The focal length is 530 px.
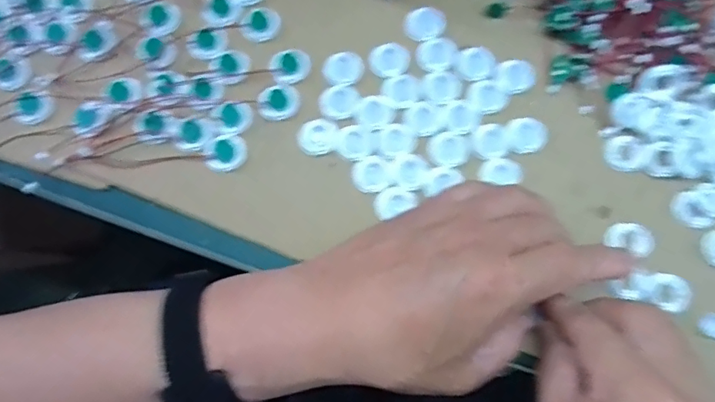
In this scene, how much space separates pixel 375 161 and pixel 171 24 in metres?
0.161

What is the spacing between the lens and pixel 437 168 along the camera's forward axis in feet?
1.110

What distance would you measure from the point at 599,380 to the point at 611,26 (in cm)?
21.8

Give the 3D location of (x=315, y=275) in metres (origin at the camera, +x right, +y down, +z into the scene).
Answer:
(-0.023, 0.040, 0.295)

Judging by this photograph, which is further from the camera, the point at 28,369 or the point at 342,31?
the point at 342,31

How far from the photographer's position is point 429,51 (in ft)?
1.155

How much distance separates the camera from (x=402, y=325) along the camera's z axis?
0.267 meters

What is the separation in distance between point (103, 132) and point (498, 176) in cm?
24.7

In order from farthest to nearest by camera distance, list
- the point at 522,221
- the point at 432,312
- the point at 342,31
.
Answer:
the point at 342,31 → the point at 522,221 → the point at 432,312

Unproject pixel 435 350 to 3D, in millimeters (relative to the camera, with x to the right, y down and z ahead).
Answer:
(38, 73, 267)

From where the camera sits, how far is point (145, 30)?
336 mm

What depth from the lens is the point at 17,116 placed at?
32.5cm

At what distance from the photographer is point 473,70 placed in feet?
1.149

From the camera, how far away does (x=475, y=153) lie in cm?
34.4

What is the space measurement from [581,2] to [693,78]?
8.6 centimetres

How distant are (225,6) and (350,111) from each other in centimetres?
11.0

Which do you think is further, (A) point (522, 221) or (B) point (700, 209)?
(B) point (700, 209)

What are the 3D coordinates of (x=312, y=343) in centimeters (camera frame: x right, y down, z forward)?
(-2.2, 7.0, 27.0)

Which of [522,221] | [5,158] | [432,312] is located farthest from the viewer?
[5,158]

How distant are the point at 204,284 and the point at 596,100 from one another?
0.880 feet

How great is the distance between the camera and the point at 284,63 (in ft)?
1.121

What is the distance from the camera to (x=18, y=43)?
1.085ft

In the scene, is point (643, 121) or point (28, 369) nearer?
point (28, 369)
